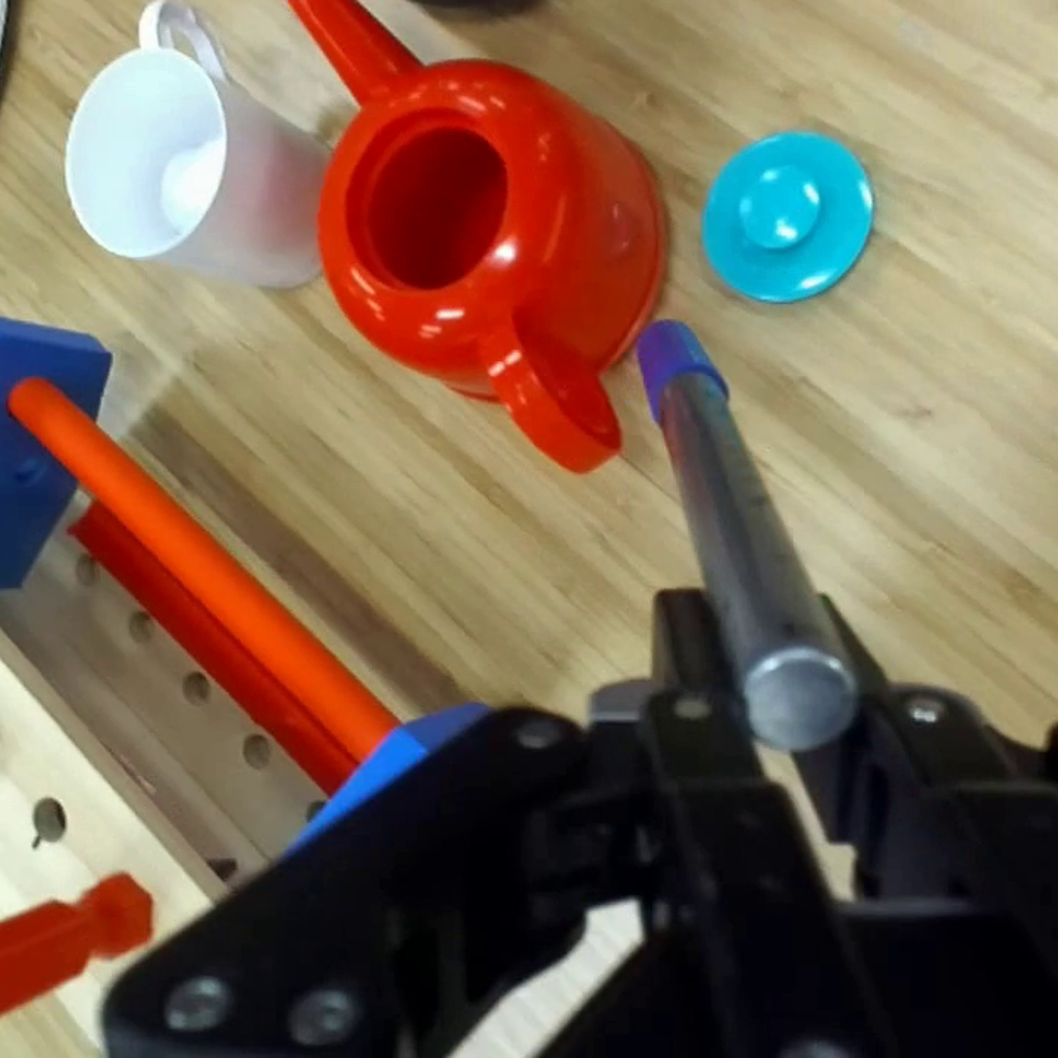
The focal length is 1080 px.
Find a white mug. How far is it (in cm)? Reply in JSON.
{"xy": [250, 207], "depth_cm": 37.9}
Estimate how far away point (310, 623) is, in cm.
45.6
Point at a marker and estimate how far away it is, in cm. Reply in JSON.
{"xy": [742, 516], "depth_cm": 17.2}
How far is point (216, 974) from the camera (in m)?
0.085
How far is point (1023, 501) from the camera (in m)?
0.348
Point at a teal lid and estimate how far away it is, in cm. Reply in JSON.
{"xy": [786, 215], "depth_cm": 35.8}
